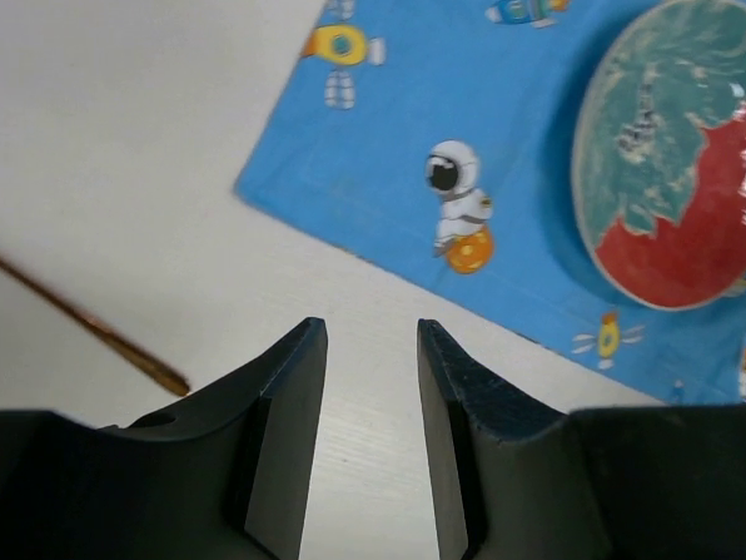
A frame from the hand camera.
[request] distance from camera to the plate located at x=677, y=183, in cm? Tell me briefly.
[reply] 36.0 cm.
[request] What's the sideways correction so the jaws line up with the plate located at x=677, y=183, in cm? Tell me briefly.
[reply] 22.1 cm to the right, approximately.
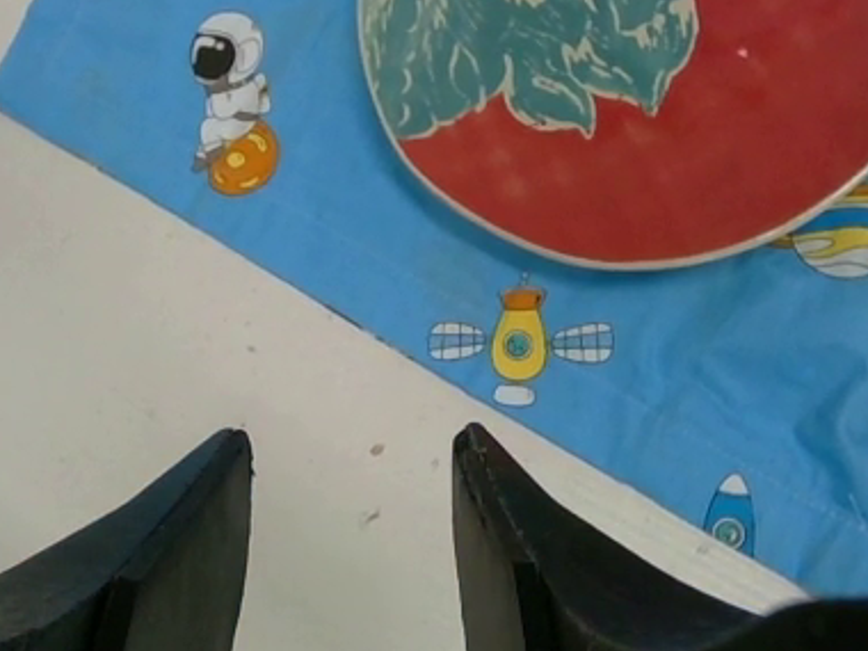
[request] distance from camera to the plate located at x=663, y=3, in cm? Tell me briefly.
[reply] 33.4 cm.
[request] What's the sideways correction so the jaws line up with the plate located at x=663, y=3, in cm? Tell me briefly.
[reply] 11.1 cm to the right, approximately.
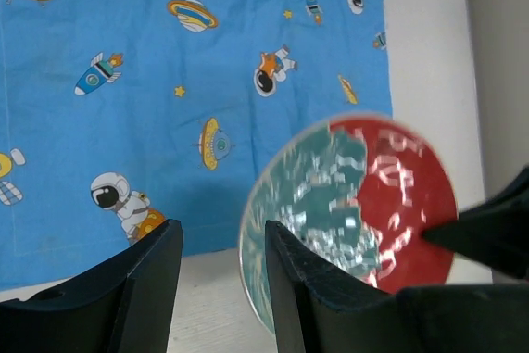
[request] distance from camera to the plate located at x=357, y=184, in cm? Tell me briefly.
[reply] 31.5 cm.
[request] What's the sideways correction so the jaws line up with the plate located at x=357, y=184, in cm? Tell me briefly.
[reply] 11.2 cm to the right, approximately.
